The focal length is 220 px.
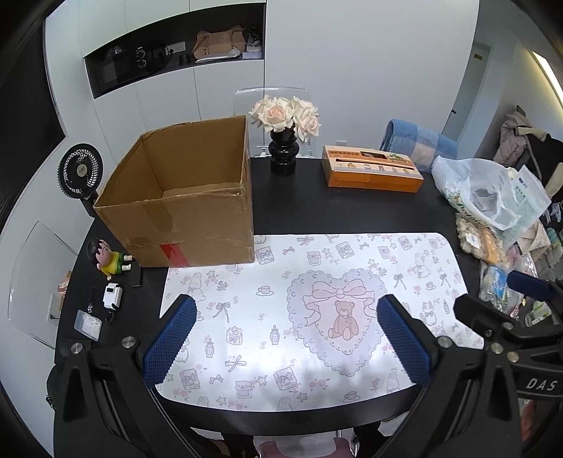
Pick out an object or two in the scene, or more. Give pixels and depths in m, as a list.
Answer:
- cartoon figurine (109, 259): 0.393 m

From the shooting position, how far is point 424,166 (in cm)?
86.4

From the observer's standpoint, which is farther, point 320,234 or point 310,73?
point 310,73

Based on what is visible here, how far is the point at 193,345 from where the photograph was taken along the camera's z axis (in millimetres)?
355

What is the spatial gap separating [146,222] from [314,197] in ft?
1.433

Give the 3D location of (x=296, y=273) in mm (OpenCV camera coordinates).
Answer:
(22, 88, 462)

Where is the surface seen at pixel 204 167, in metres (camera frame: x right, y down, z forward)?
(-0.223, -0.180, 0.546)

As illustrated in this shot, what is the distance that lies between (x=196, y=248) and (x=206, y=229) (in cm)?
6.9

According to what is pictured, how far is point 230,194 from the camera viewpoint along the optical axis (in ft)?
0.995

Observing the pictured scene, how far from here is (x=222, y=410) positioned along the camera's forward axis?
0.283 metres

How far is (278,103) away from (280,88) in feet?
2.218

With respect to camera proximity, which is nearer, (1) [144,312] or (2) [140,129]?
(1) [144,312]

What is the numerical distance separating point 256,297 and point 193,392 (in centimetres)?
24.0

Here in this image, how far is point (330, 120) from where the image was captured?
1279 mm

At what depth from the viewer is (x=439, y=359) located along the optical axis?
5.8 cm

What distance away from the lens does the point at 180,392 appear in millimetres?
292

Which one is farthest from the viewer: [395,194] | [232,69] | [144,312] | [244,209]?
[232,69]

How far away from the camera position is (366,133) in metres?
1.362
